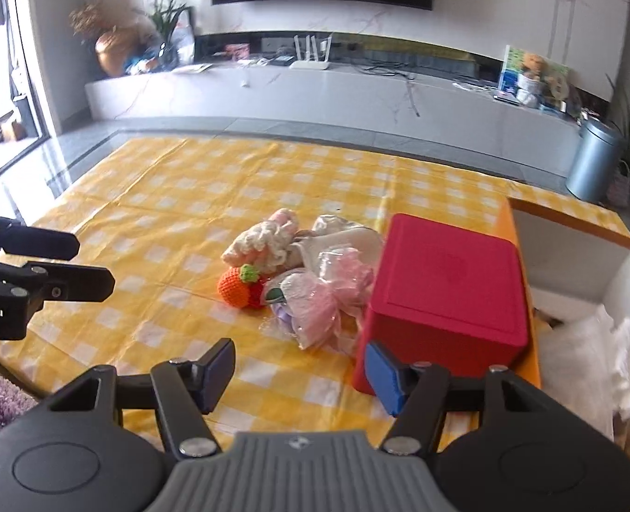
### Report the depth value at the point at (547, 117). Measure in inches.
53.7 inches.

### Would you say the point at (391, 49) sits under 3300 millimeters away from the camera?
Yes.

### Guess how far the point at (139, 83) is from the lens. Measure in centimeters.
179.4 centimeters.

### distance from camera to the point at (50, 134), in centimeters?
189.3 centimeters.

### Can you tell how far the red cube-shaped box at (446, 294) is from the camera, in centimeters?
23.2 centimeters.

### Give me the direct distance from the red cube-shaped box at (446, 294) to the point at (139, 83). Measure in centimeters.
226.0 centimeters.

